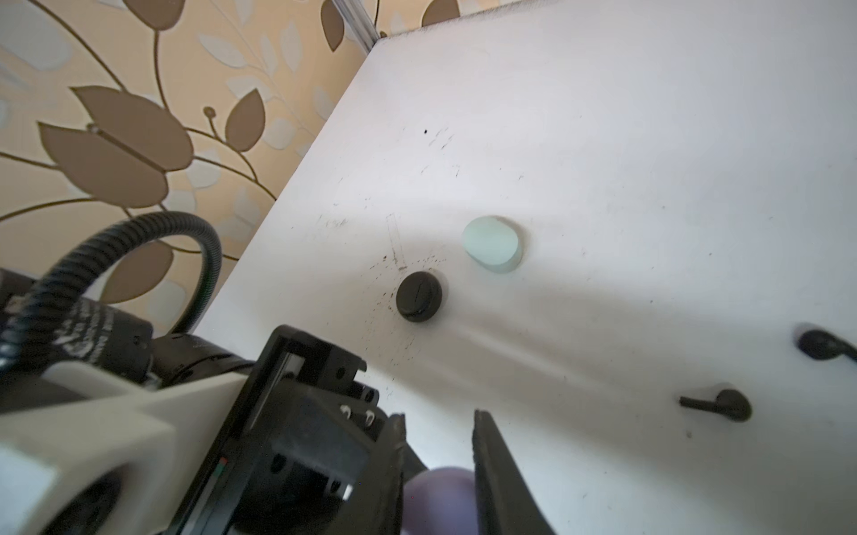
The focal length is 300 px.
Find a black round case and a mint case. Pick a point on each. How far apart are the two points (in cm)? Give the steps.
Black round case: pixel (420, 296), depth ≈ 29.2 cm
Mint case: pixel (491, 245), depth ≈ 27.6 cm
Difference in the image plane ≈ 8.0 cm
Depth difference = 29.2 - 27.6 = 1.6 cm
Total distance = √(difference in the image plane² + depth difference²) = √(8.0² + 1.6²) = 8.2 cm
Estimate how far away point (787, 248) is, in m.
0.200
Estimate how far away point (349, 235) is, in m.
0.412
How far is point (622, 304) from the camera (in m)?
0.229
